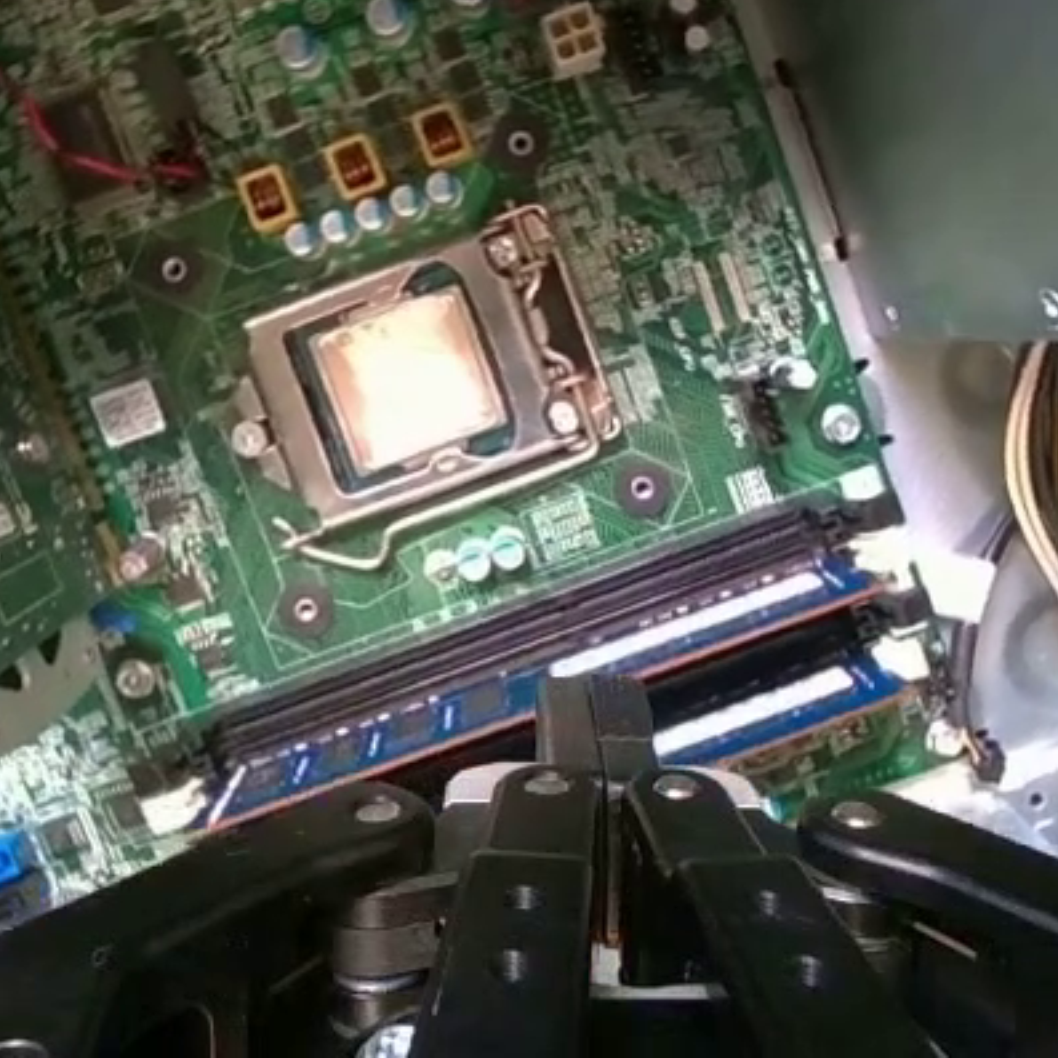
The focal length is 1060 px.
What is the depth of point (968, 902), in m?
0.10
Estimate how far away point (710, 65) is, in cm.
21.4
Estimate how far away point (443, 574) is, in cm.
22.2
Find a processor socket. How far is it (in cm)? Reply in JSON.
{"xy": [425, 390], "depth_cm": 21.3}
